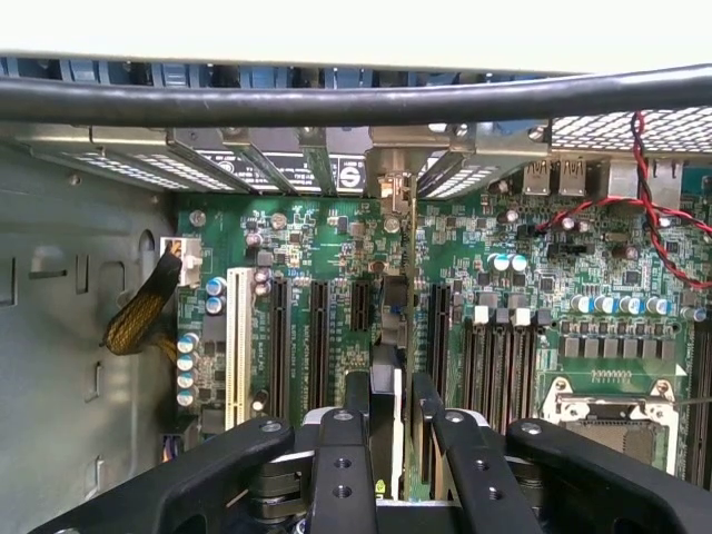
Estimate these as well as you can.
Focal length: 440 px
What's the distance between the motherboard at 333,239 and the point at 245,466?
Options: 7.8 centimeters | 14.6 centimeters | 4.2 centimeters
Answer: 14.6 centimeters
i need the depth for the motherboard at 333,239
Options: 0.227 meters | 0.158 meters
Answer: 0.227 meters
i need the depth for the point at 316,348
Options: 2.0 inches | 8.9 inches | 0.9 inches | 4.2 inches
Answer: 8.9 inches
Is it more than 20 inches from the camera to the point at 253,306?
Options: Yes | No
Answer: No
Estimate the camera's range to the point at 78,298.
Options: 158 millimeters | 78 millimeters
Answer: 158 millimeters
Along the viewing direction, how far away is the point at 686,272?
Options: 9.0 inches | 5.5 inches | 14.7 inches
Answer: 9.0 inches
